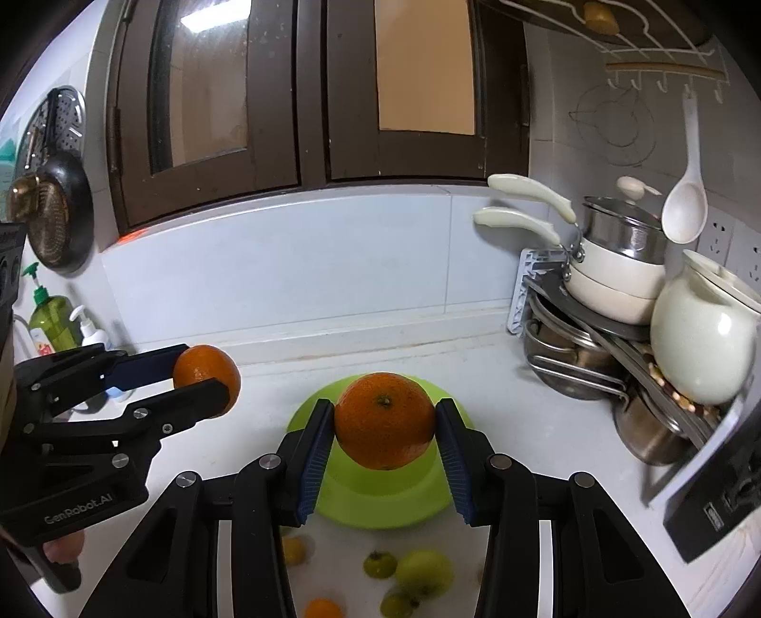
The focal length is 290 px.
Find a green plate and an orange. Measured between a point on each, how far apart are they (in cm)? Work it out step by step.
Green plate: at (357, 496), depth ≈ 26.4 cm
Orange: at (384, 412), depth ≈ 10.4 cm
Offset across the image ≈ 14.5 cm
Depth offset = 26.4 - 10.4 = 16.0 cm
Straight-line distance = √(offset across the image² + depth offset²) = √(14.5² + 16.0²) = 21.6 cm
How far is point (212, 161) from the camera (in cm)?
34.6
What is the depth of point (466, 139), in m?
0.399
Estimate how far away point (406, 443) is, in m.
0.103
